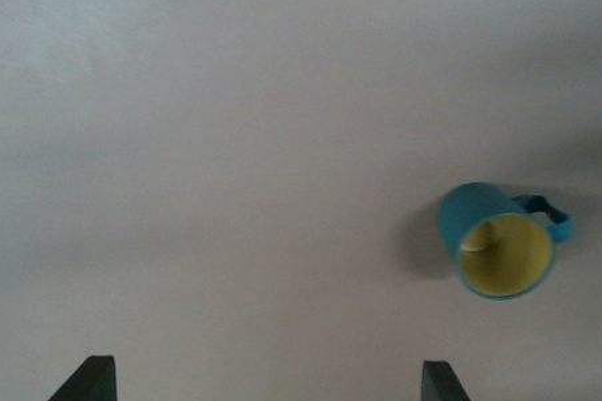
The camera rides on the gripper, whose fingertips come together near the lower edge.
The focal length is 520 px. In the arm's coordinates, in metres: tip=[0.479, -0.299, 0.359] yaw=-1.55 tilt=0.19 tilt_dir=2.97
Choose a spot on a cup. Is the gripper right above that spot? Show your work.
Cup: pixel (502, 246)
Going straight down, the gripper lands at: (305, 155)
Gap right in the image: about 0.191 m
Gap up in the image: about -0.088 m
Image right, in the arm's axes = (cos(yaw), sin(yaw)) = (cos(-1.55), sin(-1.55)) = (0.021, -1.000)
Image up, in the arm's axes = (-sin(yaw), cos(yaw)) = (1.000, 0.021)
Move = gap right * image right + gap up * image up = 0.191 * (0.021, -1.000) + (-0.088) * (1.000, 0.021) = (-0.084, -0.193) m
Target = tip + move = (0.479, -0.299) + (-0.084, -0.193) = (0.395, -0.492) m
Distance to move = sqrt((-0.084)^2 + (-0.193)^2) = 0.210 m
Lined up (within 0.02 m)? 0.210 >= 0.02, so no
